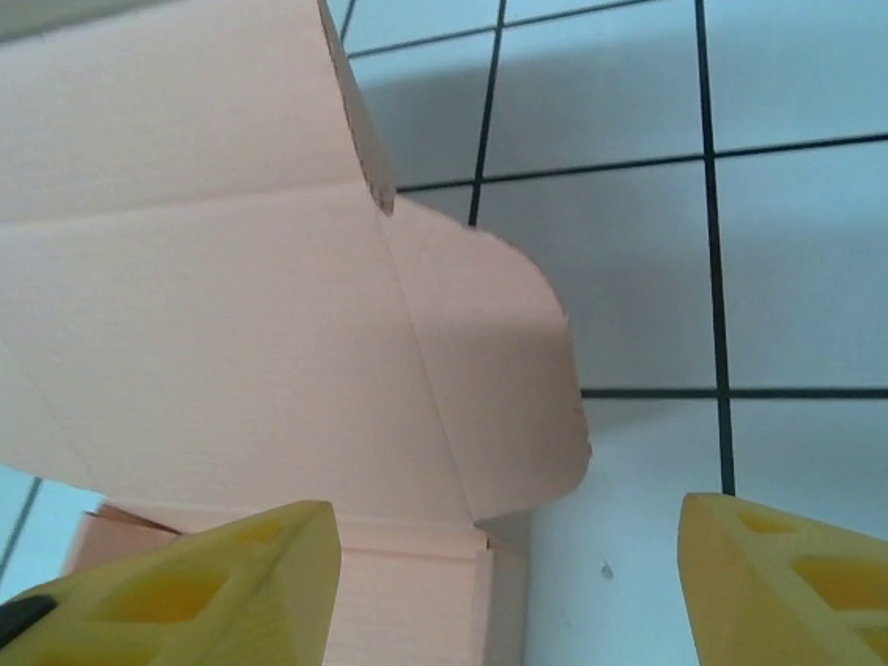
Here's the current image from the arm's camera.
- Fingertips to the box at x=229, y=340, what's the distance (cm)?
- I estimate 9.2 cm.
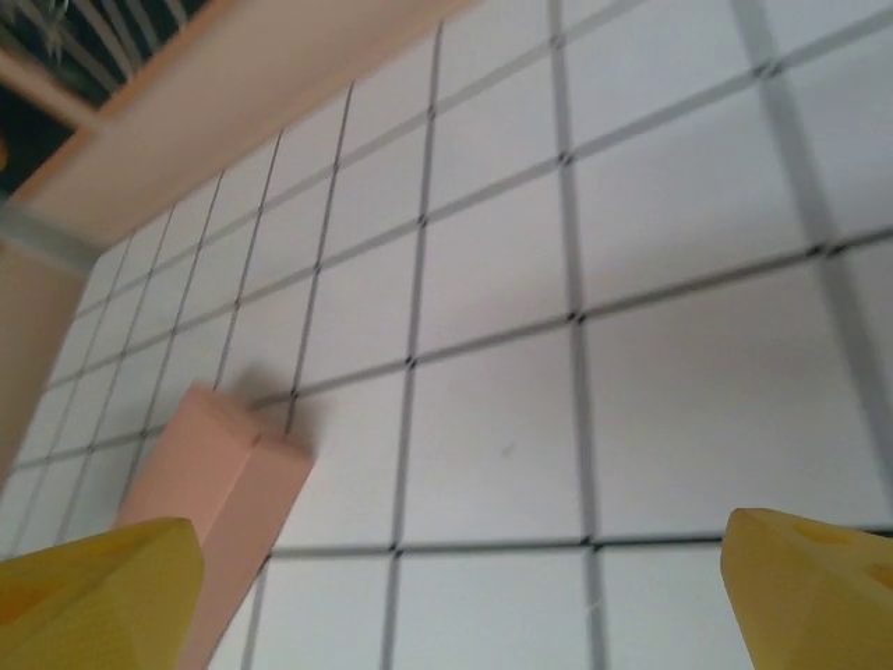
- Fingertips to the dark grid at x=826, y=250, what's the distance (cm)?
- I estimate 19.1 cm.
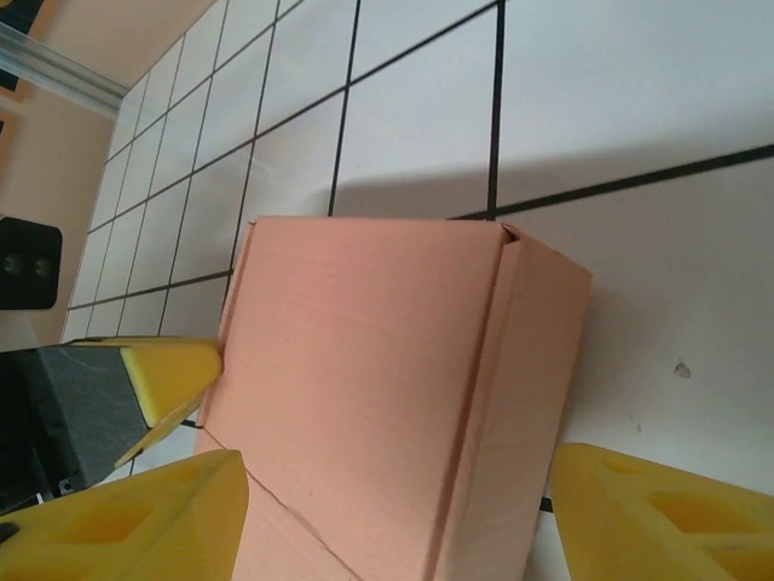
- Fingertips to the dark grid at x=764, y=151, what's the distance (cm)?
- I estimate 12.8 cm.
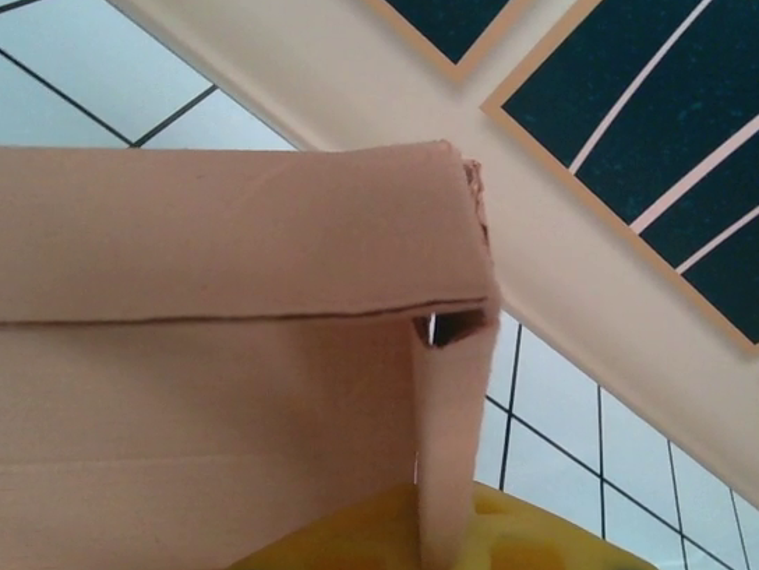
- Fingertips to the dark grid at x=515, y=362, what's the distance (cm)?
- I estimate 35.5 cm.
